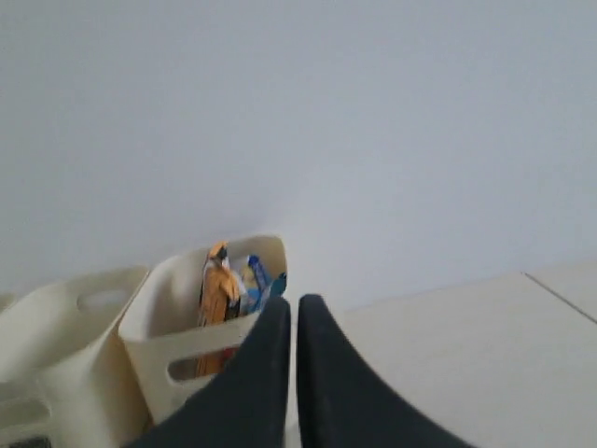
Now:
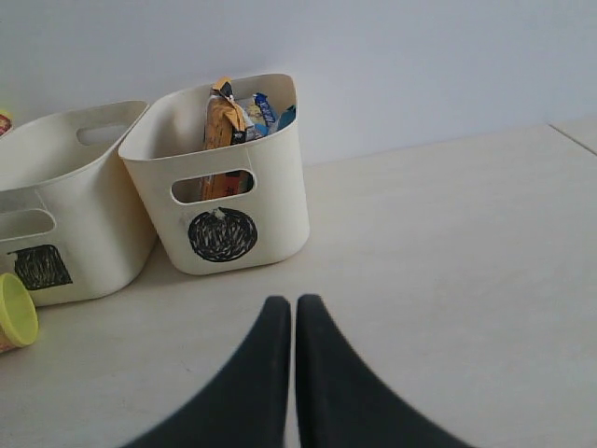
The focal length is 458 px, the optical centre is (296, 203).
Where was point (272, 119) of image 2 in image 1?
[265, 283]
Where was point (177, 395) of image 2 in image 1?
out of view
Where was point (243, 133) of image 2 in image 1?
[237, 301]
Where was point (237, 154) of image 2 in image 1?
[231, 332]
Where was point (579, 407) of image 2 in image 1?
out of view
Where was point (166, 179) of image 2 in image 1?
[163, 359]
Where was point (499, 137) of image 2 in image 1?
[481, 284]
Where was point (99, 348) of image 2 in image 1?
out of view
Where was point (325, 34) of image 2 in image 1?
[310, 200]
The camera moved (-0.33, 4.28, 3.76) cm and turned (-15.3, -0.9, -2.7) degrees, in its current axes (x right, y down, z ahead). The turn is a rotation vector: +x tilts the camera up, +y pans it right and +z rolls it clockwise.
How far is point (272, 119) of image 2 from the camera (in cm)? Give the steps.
Same point in image 1: (265, 283)
Lens distortion: small
With the camera's turn undone = (265, 283) rotated by (15.3, 0.9, 2.7) degrees = (272, 158)
Disparity in y = 158 - 119 = 39 px
Pixels from centre = 158 - 203 = -45 px
Depth = (focal length * move down - pixels from centre * move ahead) / disparity = (458 * 4.28 - (-45) * 3.76) / 39 = (1960.24 - (-169.2)) / 39 = 2129.44 / 39 = 54.6 cm
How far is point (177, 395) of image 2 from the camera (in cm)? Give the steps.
Same point in image 1: out of view, so can't triangulate
Depth by eye: about 36.3 cm
